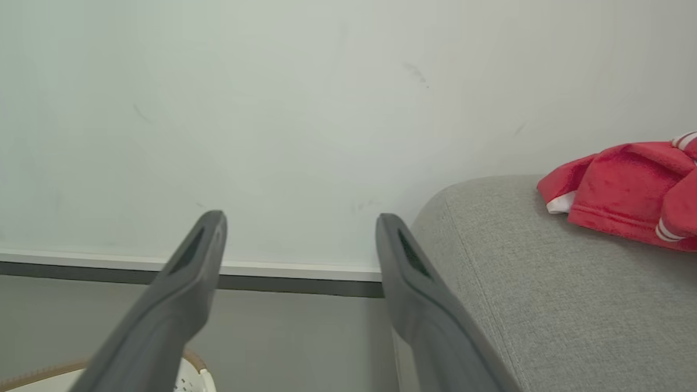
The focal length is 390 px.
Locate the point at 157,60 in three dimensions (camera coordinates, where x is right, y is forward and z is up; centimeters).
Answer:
(-28.5, 53.2, 20.3)

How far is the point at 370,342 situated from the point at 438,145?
35.8 centimetres

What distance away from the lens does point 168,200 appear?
0.651m

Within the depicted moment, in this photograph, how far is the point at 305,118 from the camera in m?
0.579

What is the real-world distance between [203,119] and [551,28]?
1.674 ft

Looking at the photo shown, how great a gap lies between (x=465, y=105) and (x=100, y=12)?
0.543 m

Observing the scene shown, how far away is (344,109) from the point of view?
0.573m

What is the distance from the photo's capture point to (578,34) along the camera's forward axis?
525 mm

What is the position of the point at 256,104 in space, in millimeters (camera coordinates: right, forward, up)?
(-144, 568, 141)

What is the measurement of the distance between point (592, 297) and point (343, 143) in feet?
1.295

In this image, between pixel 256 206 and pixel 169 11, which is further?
pixel 256 206

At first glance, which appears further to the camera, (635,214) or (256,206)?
(256,206)

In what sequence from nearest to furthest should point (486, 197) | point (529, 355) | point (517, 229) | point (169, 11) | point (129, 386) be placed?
1. point (129, 386)
2. point (529, 355)
3. point (517, 229)
4. point (486, 197)
5. point (169, 11)

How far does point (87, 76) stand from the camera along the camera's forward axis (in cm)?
53.9

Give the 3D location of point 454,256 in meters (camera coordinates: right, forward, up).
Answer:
(0.101, 0.382, -0.059)

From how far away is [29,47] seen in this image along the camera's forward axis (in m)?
0.516

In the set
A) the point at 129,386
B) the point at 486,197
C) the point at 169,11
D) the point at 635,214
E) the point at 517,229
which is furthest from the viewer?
the point at 169,11

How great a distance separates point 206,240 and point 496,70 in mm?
548

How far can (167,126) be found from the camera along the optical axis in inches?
22.92

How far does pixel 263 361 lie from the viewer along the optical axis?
0.622m

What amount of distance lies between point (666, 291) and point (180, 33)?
601 mm

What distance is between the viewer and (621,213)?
0.328m

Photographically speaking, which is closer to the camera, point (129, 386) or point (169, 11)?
point (129, 386)
